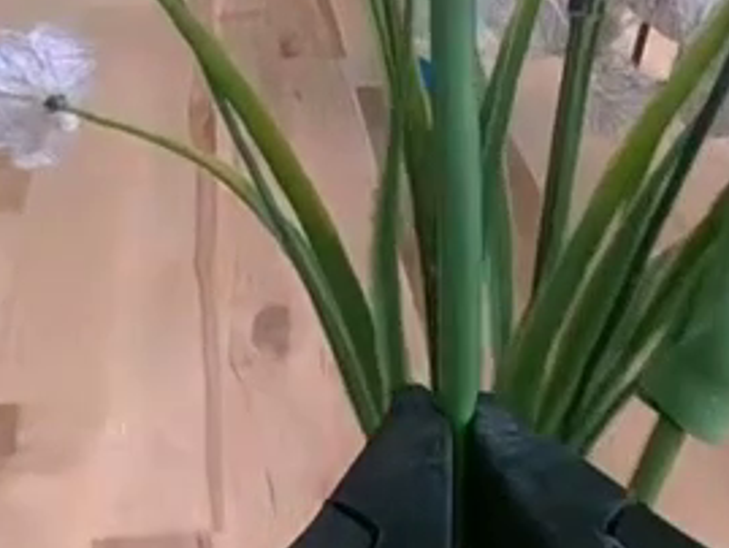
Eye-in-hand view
Question: Of the point at column 554, row 478 and the point at column 237, row 408, is the latter farther from the camera? Reply YES or NO.
Answer: YES.

Question: Of the point at column 93, row 386 and the point at column 28, row 23, is the latter farther from the camera? Reply YES or NO.
Answer: YES.

Question: Of the point at column 472, row 419 and the point at column 74, row 356, is the latter farther from the camera? Reply YES or NO.
Answer: YES.

Question: From the viewpoint of this shot, is the point at column 302, row 340 under 800 mm away? Reply YES or NO.
Answer: YES.

Question: Between the point at column 554, row 478 and the point at column 28, row 23, how far is it?
Answer: Approx. 635 mm.

